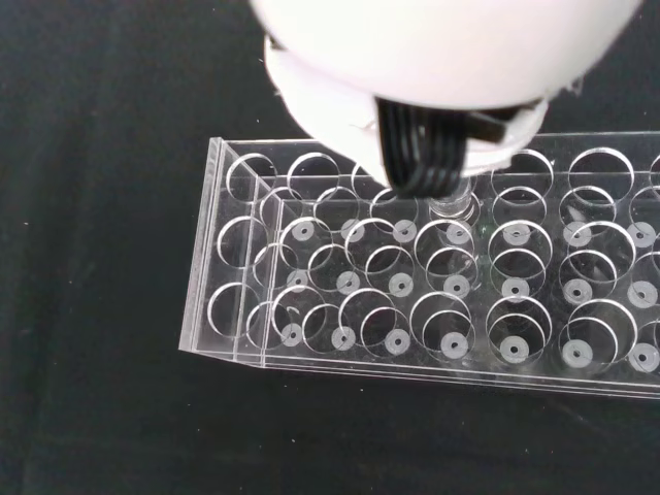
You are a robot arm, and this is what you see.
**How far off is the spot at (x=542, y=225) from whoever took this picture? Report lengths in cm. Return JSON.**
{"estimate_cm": 26.4}

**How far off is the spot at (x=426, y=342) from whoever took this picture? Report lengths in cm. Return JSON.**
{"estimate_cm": 26.5}

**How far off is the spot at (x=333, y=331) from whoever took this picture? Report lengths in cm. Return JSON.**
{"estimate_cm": 27.5}

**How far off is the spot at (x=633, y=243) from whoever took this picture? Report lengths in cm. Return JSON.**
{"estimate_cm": 25.2}

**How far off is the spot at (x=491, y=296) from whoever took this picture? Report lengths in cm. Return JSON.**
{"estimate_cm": 26.3}

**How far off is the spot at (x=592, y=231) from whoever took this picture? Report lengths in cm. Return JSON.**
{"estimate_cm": 25.9}

